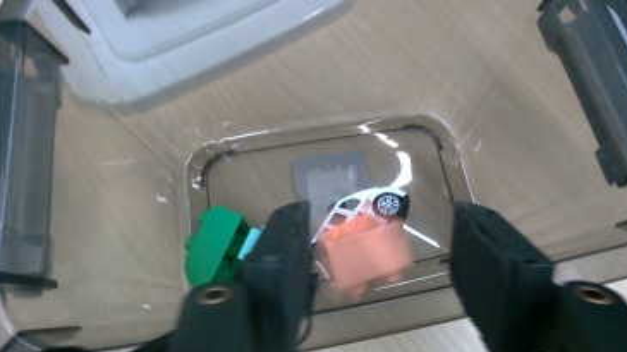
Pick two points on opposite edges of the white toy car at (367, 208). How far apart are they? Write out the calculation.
Real span ≈ 5.0 cm
Edges: (323, 221), (407, 197)
Apparent span = √((407 − 323)² + (221 − 197)²) = 87 px
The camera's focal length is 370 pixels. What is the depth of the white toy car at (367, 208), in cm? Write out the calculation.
Depth = focal length × real span / apparent span = 370 × 5.0 / 87 = 21.3 cm
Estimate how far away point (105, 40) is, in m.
0.28
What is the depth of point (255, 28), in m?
0.29
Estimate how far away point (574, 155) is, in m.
0.28
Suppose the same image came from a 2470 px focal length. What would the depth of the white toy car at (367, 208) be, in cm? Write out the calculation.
Depth = focal length × real span / apparent span = 2470 × 5.0 / 87 = 142.0 cm
